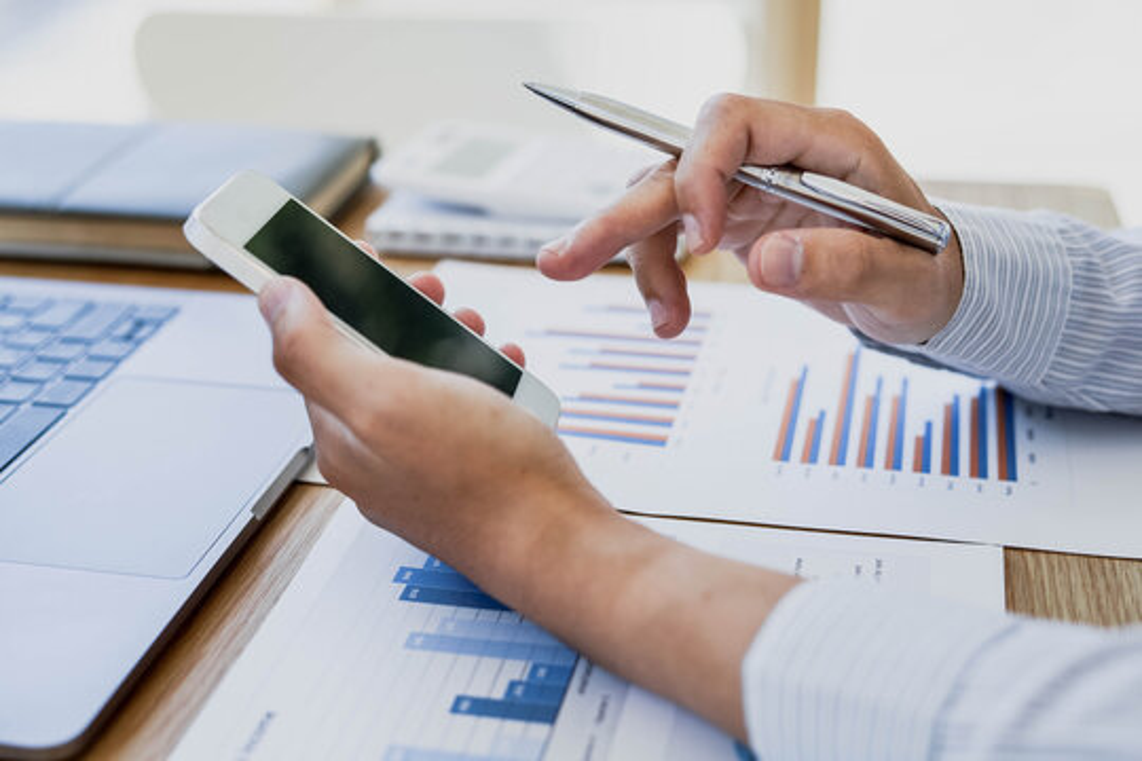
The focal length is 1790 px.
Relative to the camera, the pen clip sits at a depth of 21.9 inches.
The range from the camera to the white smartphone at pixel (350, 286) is 20.9 inches.
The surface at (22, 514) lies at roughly 21.4 inches from the camera.
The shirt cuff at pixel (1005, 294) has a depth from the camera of 22.9 inches.
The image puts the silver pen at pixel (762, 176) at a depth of 22.4 inches.
